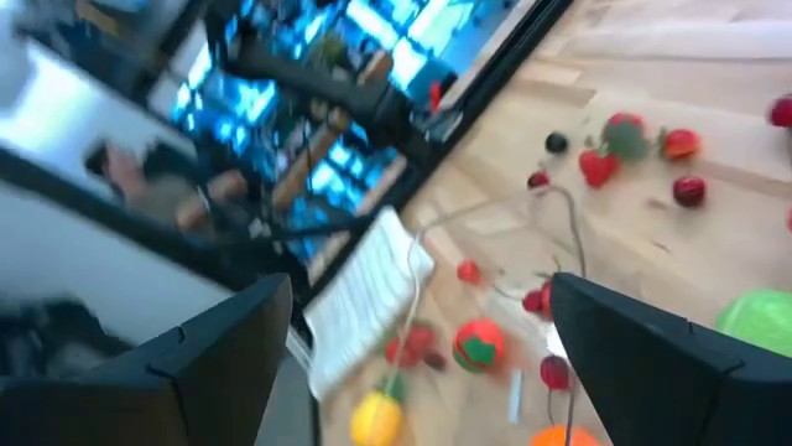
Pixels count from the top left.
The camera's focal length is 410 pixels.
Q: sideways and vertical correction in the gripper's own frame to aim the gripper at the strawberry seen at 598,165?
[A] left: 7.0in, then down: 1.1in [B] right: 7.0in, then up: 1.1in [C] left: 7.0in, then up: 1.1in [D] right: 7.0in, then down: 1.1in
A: [D]
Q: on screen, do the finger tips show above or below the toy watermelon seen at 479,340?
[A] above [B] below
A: [A]
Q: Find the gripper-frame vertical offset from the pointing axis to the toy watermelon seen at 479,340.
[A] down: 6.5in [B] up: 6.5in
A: [A]
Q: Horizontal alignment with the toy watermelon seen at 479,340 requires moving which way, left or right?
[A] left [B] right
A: [B]
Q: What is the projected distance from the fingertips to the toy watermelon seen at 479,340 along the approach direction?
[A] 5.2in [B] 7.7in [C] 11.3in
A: [B]
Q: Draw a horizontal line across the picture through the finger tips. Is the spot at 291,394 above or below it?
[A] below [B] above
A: [A]
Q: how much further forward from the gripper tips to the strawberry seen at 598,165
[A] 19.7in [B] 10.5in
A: [B]
